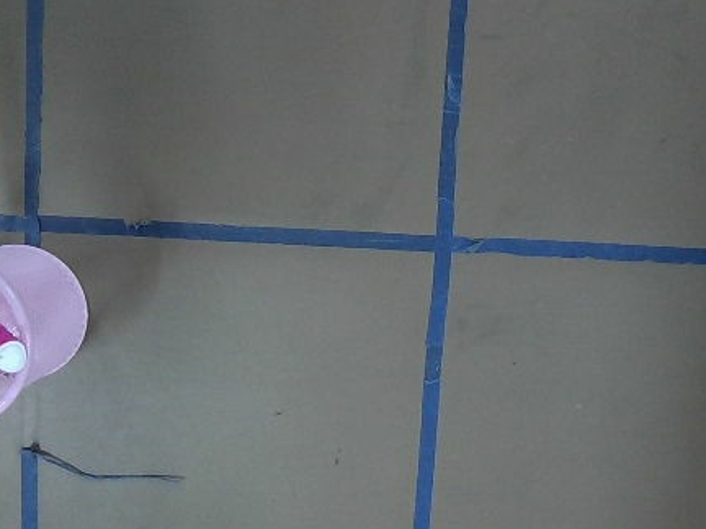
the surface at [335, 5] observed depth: 44 centimeters
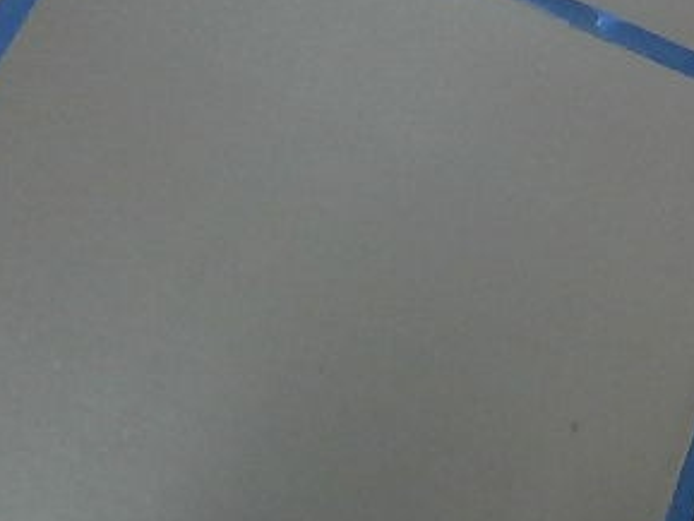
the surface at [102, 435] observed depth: 32 centimeters
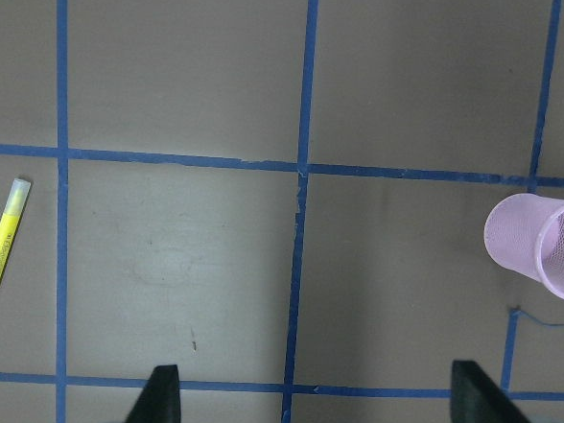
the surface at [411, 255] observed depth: 47 centimeters
